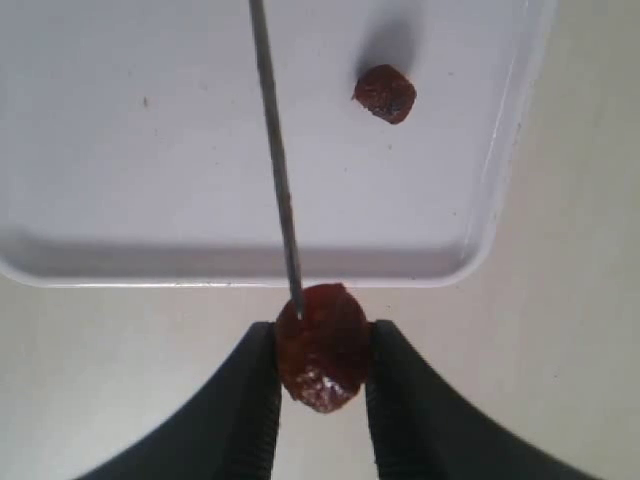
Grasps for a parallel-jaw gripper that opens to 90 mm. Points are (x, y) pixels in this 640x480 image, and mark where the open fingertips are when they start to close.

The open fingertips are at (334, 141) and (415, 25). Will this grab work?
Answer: Yes

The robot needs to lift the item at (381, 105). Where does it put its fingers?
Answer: [[352, 128], [410, 54]]

